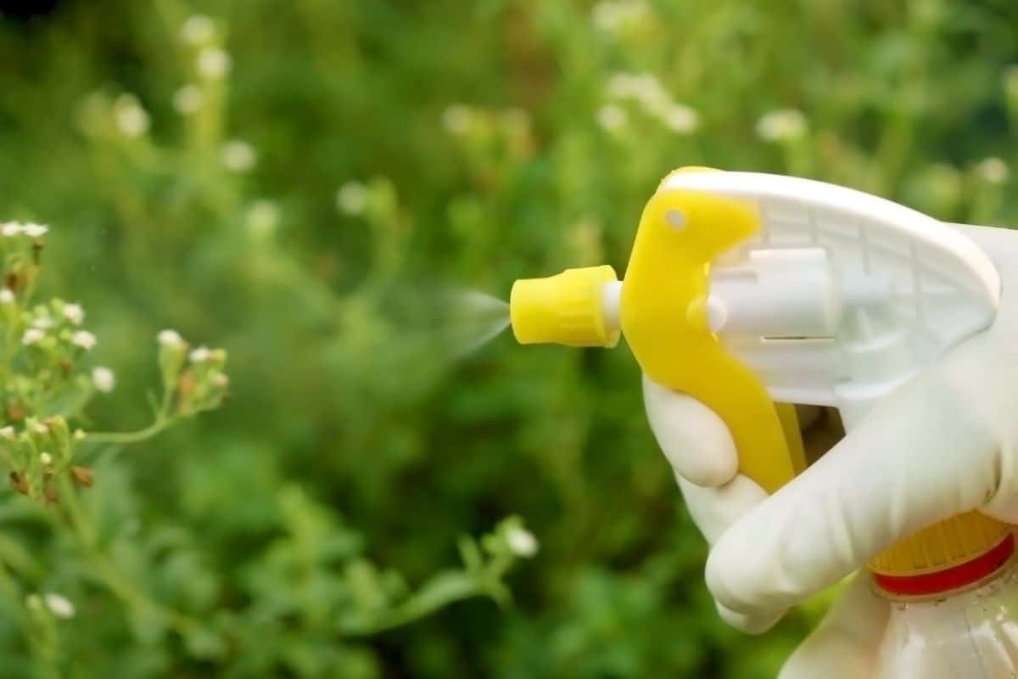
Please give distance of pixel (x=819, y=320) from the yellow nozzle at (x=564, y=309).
58 millimeters

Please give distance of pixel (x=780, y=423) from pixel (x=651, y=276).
46 millimeters

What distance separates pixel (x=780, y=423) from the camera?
424 millimeters

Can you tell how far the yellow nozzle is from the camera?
424 millimeters

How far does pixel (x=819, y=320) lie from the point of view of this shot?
399 millimeters

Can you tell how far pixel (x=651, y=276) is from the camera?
409 millimeters

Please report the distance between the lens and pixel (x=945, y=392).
386 millimeters

